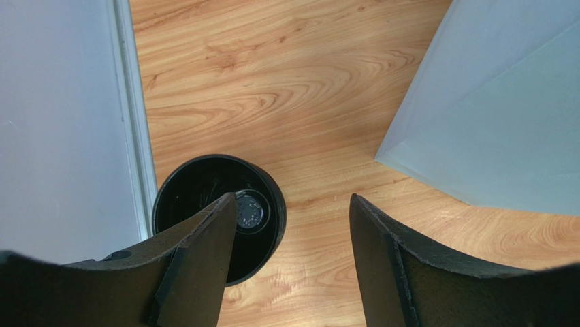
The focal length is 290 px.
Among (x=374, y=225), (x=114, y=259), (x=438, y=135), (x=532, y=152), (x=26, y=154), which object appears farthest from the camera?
(x=26, y=154)

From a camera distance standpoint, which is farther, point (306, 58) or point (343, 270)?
point (306, 58)

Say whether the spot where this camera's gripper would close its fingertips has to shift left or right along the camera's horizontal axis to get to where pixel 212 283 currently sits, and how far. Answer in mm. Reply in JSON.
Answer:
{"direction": "left", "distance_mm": 28}

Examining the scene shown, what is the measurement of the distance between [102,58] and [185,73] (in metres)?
0.12

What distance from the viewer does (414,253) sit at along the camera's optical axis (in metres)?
0.07

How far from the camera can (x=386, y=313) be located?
0.292 ft

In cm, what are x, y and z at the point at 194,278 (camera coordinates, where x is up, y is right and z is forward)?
(-3.3, -2.9, 8.5)

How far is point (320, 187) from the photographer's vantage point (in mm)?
320

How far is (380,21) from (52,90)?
0.35 metres

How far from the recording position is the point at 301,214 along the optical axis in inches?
12.56

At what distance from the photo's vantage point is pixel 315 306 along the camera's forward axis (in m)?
0.31

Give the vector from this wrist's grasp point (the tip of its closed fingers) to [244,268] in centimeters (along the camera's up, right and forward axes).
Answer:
(-5.4, -3.4, 5.9)

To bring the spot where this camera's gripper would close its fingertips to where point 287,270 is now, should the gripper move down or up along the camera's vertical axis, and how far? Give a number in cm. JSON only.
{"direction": "down", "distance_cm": 9.3}

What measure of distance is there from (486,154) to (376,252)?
0.10m

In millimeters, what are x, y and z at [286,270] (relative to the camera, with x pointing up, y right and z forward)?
(-112, -9, 315)

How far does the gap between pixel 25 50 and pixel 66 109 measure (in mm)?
60

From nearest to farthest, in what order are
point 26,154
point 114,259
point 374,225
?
point 114,259 < point 374,225 < point 26,154

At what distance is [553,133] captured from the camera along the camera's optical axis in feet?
0.34

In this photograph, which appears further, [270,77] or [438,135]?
[270,77]

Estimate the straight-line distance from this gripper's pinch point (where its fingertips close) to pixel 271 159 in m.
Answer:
0.18

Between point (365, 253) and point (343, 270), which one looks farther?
point (343, 270)

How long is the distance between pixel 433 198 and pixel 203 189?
0.23 meters

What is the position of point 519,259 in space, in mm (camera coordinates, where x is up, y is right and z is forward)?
(-95, 227, 294)

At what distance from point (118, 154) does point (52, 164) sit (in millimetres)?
96

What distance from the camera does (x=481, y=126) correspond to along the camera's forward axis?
0.13m

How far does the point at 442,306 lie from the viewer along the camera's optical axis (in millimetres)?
56

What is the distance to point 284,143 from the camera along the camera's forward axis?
32.8 centimetres
